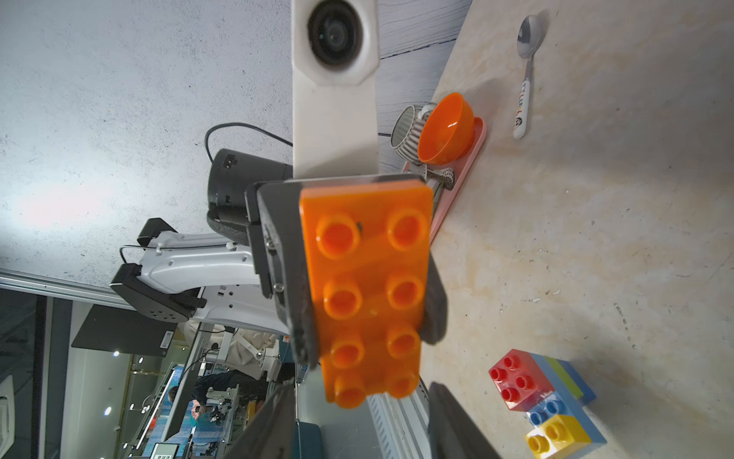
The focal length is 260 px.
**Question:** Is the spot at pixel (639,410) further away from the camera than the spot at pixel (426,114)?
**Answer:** No.

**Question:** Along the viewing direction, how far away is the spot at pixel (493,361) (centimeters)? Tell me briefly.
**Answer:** Looks like 30.0 centimetres.

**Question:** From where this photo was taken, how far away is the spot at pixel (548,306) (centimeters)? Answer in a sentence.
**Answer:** That's 26.3 centimetres.

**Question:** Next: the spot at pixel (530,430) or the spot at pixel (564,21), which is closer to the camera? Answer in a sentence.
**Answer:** Pretty sure it's the spot at pixel (530,430).

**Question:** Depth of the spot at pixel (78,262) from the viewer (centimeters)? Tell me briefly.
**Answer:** Close to 65.6 centimetres.

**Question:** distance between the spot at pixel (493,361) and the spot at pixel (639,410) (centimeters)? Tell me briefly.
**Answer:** About 12.4 centimetres apart.

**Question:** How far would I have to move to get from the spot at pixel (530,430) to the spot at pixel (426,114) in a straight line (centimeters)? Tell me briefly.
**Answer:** Approximately 46.1 centimetres.

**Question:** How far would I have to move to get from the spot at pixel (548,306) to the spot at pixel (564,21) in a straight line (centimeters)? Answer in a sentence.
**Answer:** The distance is about 34.8 centimetres.

